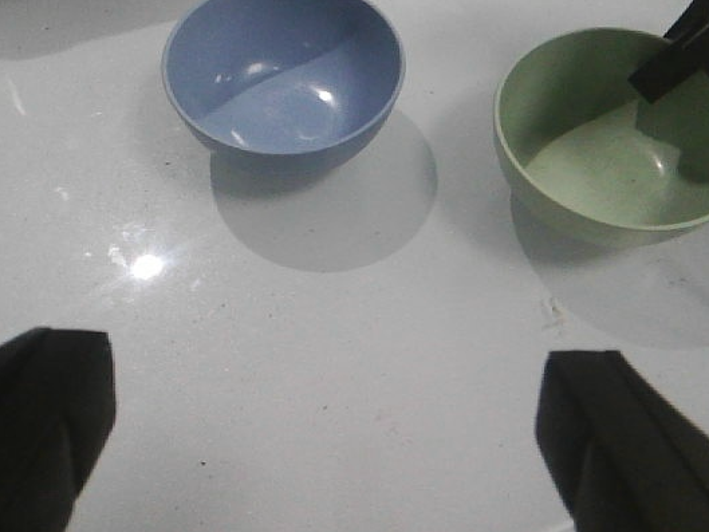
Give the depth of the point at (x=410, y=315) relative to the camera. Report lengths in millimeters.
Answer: 353 mm.
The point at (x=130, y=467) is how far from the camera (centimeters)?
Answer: 31.2 cm.
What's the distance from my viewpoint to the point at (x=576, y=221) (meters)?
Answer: 0.331 m.
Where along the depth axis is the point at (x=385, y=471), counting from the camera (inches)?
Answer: 12.4 in.
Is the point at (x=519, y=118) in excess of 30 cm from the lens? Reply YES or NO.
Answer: YES.
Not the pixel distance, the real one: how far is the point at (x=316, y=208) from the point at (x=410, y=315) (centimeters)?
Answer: 8.5 cm.
